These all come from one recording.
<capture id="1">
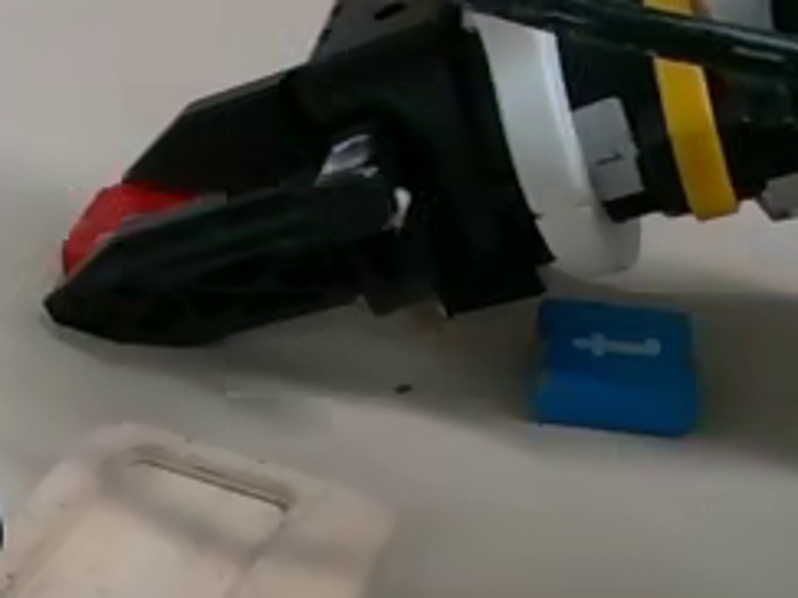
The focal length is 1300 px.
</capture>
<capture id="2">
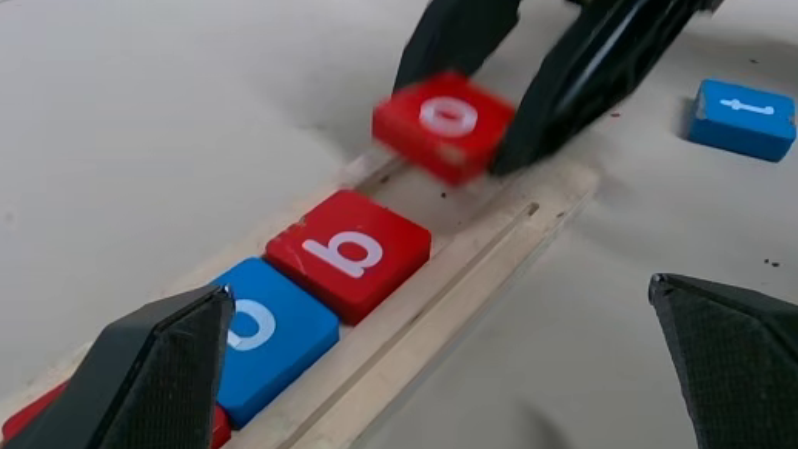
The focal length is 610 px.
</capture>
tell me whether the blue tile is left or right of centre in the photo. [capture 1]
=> right
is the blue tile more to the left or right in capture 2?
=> right
